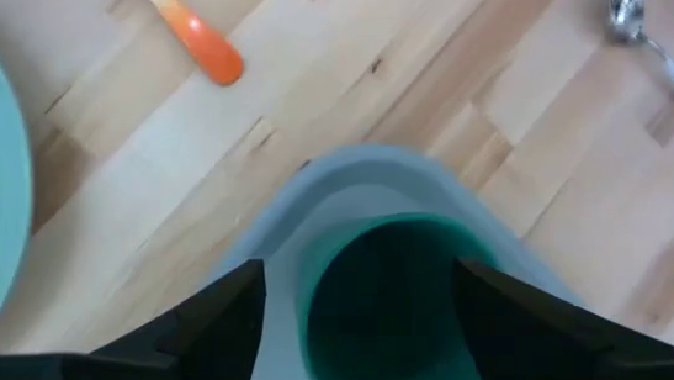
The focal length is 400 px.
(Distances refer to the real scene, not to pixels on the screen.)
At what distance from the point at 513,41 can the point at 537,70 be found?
0.085 ft

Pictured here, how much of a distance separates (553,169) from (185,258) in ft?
0.795

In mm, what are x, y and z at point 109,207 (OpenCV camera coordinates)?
(-124, 10, 210)

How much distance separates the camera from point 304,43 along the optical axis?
23.8 cm

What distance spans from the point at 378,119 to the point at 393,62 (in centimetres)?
3.7

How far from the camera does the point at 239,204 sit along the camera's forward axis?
226 millimetres

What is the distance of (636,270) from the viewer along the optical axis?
0.286 metres

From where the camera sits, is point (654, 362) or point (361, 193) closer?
point (654, 362)

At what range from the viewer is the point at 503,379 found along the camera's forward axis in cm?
8.2

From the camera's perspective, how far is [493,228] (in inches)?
9.65

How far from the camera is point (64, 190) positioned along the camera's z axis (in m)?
0.206

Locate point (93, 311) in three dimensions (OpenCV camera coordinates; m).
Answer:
(-0.132, 0.065, 0.206)

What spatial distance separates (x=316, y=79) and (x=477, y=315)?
0.181 meters

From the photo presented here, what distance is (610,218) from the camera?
0.926 feet

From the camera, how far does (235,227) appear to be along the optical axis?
22.5cm

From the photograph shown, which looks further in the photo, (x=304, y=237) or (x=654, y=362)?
(x=304, y=237)

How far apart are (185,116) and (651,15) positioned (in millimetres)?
327

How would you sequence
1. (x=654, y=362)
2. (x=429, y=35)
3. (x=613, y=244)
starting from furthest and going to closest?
(x=613, y=244) > (x=429, y=35) > (x=654, y=362)

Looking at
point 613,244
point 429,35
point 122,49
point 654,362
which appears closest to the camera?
point 654,362

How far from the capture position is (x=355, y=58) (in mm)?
245

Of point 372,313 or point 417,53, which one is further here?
point 417,53

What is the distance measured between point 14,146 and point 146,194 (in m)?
0.063

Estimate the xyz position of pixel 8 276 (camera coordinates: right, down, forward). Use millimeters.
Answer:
(-155, 41, 179)
